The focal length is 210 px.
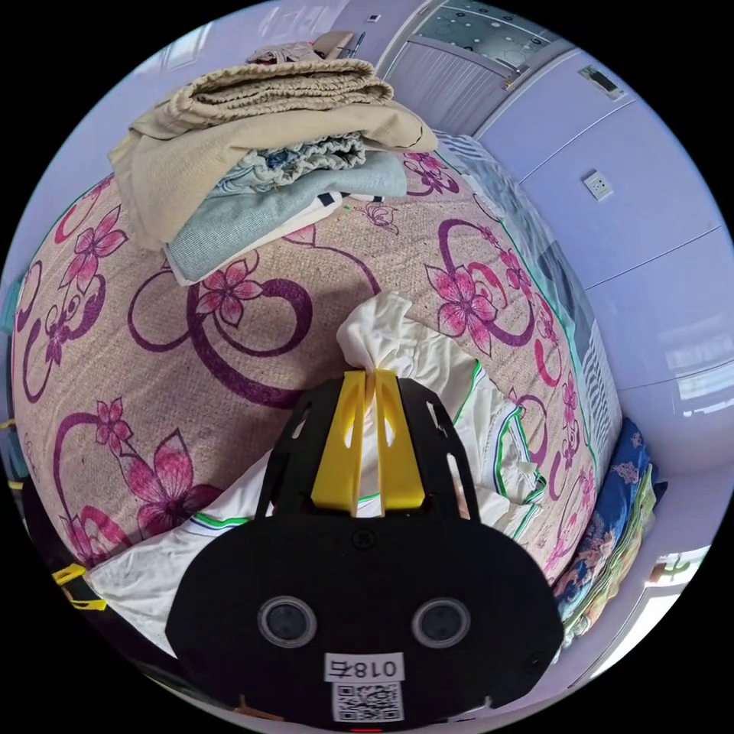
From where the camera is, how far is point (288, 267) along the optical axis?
0.625 feet

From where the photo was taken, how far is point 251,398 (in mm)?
164

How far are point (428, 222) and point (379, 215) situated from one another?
82mm

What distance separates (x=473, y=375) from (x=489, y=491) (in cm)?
14.2

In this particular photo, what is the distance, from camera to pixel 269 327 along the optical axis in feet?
0.583

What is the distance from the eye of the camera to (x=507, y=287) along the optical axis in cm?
31.1

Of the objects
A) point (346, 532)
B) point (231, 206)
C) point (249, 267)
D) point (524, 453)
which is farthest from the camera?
point (524, 453)

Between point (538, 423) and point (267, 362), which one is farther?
point (538, 423)

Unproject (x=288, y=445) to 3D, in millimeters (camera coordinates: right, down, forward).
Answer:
(-30, 27, 75)

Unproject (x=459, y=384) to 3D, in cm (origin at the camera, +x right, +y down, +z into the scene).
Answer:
(9.1, 1.0, 20.6)

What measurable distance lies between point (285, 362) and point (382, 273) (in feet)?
0.464

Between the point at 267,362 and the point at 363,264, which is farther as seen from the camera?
the point at 363,264

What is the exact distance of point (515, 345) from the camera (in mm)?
285

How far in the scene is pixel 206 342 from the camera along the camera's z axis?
0.156 m

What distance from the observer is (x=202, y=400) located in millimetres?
149

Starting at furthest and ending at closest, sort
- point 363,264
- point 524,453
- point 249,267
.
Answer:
point 524,453
point 363,264
point 249,267

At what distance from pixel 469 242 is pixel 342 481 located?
385mm

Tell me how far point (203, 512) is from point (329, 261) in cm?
26.3

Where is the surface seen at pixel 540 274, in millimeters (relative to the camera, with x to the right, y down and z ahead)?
(431, -250, 402)

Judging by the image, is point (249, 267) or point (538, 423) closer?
point (249, 267)

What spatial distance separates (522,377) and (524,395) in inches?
1.11

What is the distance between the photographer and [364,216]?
0.751 feet

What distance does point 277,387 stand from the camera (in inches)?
6.81
